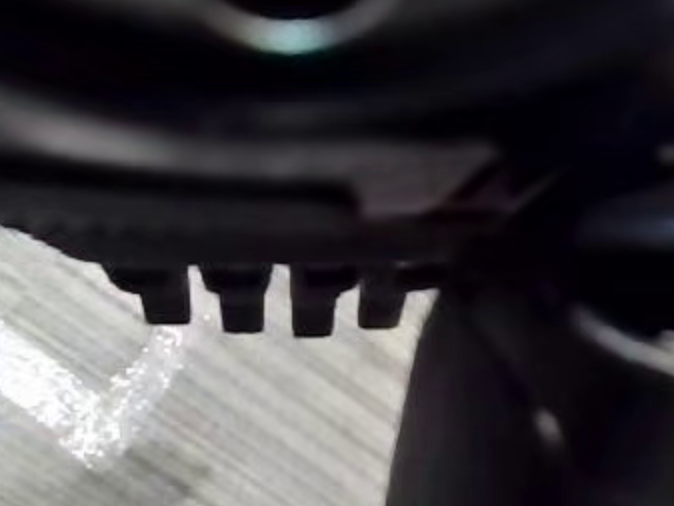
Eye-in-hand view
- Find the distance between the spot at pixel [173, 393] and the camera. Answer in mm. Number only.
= 625
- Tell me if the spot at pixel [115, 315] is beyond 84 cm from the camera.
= no
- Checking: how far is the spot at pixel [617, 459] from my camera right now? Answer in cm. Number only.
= 4.1
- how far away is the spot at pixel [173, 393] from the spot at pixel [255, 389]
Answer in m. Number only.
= 0.101
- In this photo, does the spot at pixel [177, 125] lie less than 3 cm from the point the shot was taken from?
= no
